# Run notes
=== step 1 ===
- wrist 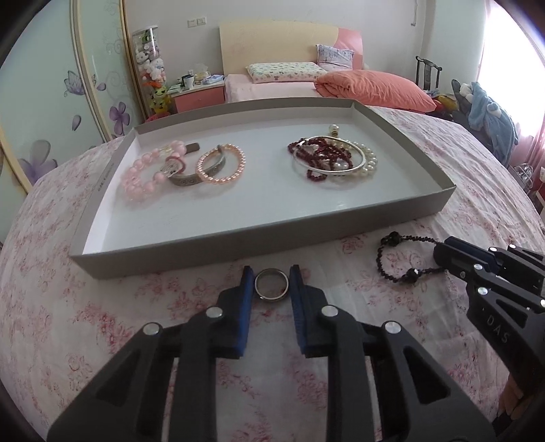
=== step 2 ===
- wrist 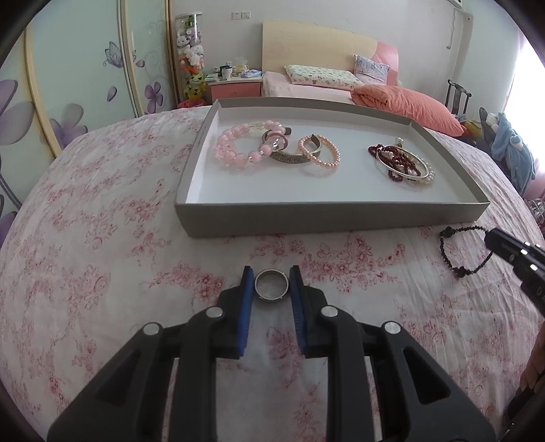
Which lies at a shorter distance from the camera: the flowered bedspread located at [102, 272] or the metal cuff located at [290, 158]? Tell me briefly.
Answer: Closer: the flowered bedspread
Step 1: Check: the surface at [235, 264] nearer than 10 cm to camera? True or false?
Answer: False.
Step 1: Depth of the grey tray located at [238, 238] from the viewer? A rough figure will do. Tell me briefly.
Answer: The depth is 11 cm.
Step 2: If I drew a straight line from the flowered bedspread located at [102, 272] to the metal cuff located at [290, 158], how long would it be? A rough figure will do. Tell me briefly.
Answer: They're about 20 cm apart.
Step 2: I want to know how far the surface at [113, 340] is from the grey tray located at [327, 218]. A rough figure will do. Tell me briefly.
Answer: Looks like 17 cm.
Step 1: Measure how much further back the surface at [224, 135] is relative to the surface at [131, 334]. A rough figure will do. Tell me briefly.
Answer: It's 14 cm deeper.
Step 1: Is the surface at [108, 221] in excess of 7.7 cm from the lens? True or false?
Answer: True.
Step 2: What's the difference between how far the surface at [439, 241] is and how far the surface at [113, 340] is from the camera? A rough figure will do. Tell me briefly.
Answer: I'd say 6 cm.
